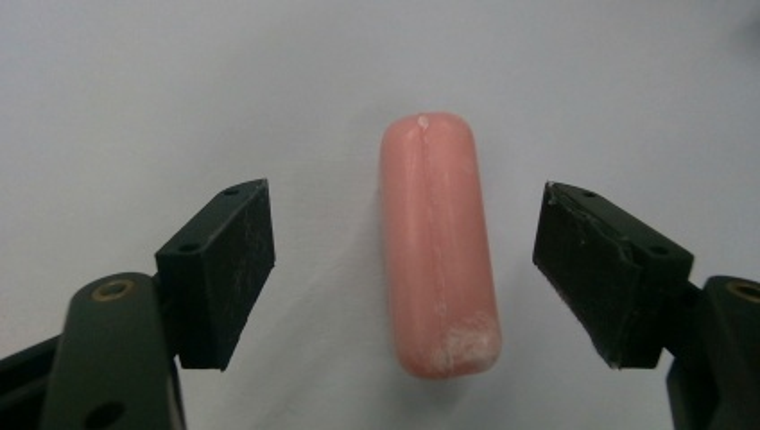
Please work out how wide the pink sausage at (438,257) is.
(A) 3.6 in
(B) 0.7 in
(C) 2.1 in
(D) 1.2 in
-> D
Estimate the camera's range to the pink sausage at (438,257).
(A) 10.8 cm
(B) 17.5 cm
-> A
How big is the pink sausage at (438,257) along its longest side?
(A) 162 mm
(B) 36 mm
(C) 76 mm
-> C
